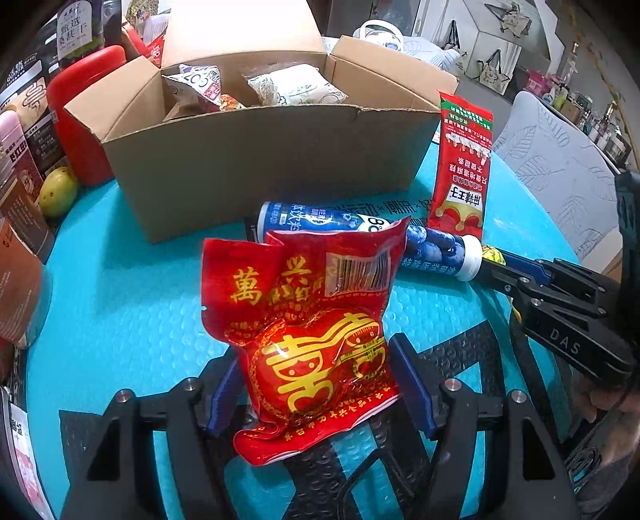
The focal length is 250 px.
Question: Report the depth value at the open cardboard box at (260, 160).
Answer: By my estimate, the open cardboard box at (260, 160) is 12.7 centimetres from the camera.

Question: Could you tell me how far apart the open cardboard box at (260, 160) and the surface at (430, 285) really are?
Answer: Straight-line distance, the open cardboard box at (260, 160) to the surface at (430, 285): 13.4 centimetres.

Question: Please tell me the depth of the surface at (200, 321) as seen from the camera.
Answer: Along the camera's viewing axis, the surface at (200, 321) is 12.3 centimetres out.

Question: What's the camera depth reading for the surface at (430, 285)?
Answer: From where the picture was taken, the surface at (430, 285) is about 15.4 centimetres away.

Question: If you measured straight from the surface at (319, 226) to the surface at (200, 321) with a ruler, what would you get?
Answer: The distance separating the surface at (319, 226) and the surface at (200, 321) is roughly 8.5 centimetres.

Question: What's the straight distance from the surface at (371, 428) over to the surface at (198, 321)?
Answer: The estimated distance from the surface at (198, 321) to the surface at (371, 428) is 10.8 centimetres.

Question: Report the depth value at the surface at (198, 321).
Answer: The camera is separated from the surface at (198, 321) by 12.3 centimetres.

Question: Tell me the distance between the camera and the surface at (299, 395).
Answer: Relative to the camera, the surface at (299, 395) sits at a depth of 8.0 centimetres.

